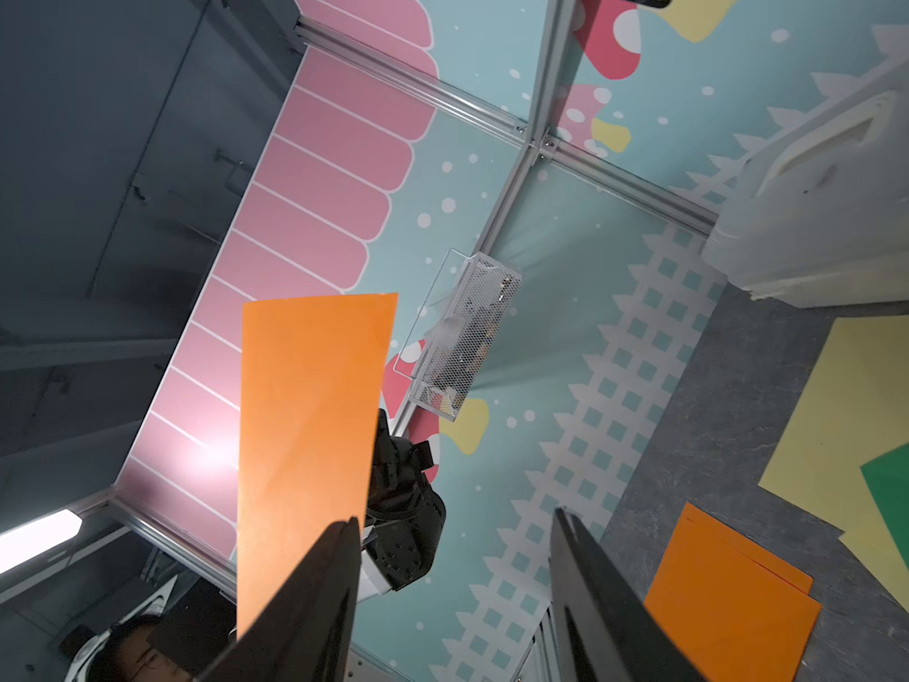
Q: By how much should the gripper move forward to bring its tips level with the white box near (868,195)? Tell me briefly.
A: About 23.0 cm.
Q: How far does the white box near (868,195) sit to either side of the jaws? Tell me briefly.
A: Roughly 30.5 cm right.
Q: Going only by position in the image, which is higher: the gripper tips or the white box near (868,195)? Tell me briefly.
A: In the image, the white box near (868,195) appears higher than the gripper tips.
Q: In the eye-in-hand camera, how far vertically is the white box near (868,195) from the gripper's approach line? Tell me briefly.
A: Approximately 4.5 cm up.
